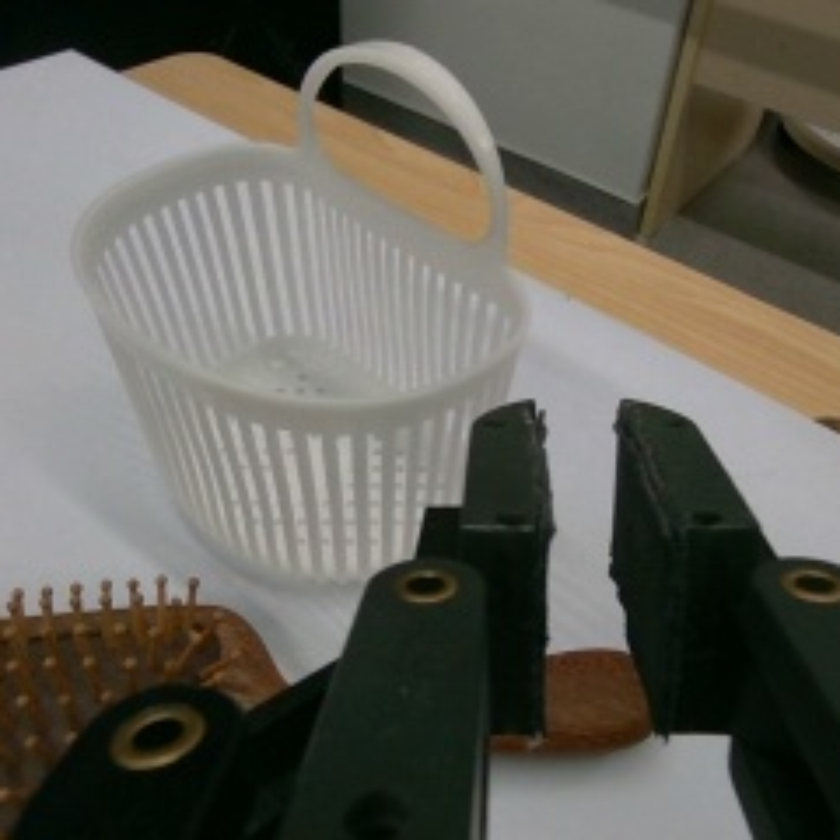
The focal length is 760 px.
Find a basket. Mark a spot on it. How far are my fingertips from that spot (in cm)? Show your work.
Where the fingertips would meet: at (572, 477), depth ≈ 11.2 cm
Basket: at (316, 327), depth ≈ 31.6 cm
Ahead = object depth - fingertip depth = 31.6 - 11.2 = 20.4 cm
Right of the fingertips ≈ -9.0 cm
Down from the fingertips ≈ -4.8 cm
Total distance = sqrt(ahead^2 + right^2 + down^2) = sqrt(20.4^2 + (-9.0)^2 + (-4.8)^2) = 22.8 cm
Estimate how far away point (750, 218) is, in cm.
161.0
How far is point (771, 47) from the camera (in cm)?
122.3
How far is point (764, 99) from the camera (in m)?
1.284
